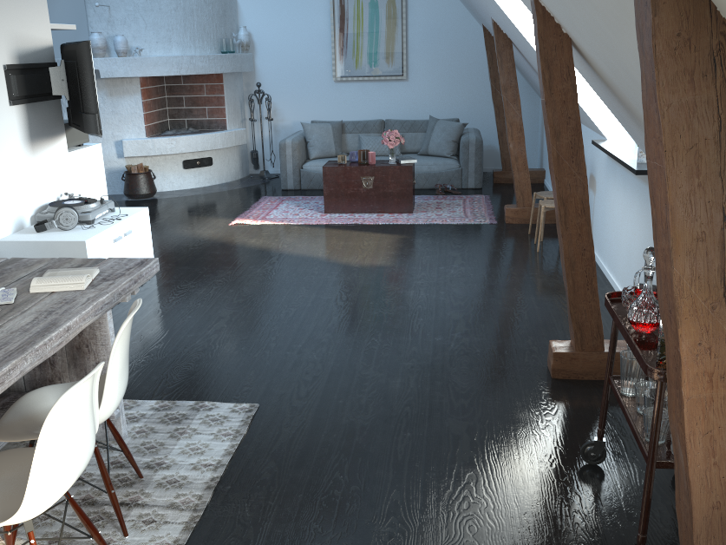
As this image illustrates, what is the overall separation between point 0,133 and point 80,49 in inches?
29.7

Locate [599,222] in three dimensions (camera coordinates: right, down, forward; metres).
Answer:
(1.82, -0.38, 5.90)

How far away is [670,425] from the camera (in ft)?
5.99

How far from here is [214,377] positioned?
405 centimetres

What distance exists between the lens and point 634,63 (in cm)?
258

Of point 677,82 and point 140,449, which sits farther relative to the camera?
point 140,449

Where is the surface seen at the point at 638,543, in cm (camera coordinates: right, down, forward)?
(86, 85, 239)

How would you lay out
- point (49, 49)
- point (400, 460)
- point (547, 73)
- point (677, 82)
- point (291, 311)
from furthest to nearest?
point (49, 49)
point (291, 311)
point (547, 73)
point (400, 460)
point (677, 82)

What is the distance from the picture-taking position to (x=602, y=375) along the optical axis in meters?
3.88

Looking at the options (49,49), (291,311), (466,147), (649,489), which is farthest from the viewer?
(466,147)

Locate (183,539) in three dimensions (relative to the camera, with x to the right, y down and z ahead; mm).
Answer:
(-633, 940, 2700)

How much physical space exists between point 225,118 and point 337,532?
7977 millimetres

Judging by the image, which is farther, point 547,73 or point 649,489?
point 547,73

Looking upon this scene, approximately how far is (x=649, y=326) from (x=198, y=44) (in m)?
8.08

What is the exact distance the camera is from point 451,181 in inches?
359

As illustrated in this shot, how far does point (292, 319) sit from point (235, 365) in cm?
76

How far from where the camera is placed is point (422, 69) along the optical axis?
10046 mm

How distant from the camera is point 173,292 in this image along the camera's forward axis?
552 cm

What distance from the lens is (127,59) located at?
29.3 ft

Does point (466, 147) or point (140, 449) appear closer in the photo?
point (140, 449)

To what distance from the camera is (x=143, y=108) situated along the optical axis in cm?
923

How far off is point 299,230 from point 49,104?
2.49 meters

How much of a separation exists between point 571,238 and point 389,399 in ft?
3.87
